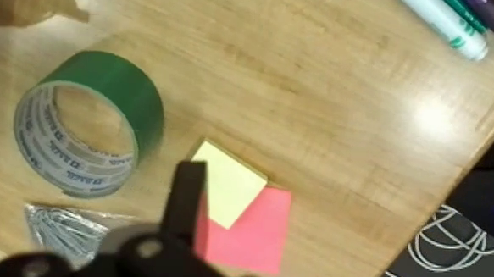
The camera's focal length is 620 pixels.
(1) Suppose you trimmed away the left half of the picture. Would most of the green masking tape remain?
Solution: No
(2) If the wrist rolled 180 degrees so the camera is upside down, would the pink note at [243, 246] show up to the right or left of the green masking tape?
Solution: Left
(3) If the picture were flipped upside down, would the green masking tape be above the pink note?
Solution: No
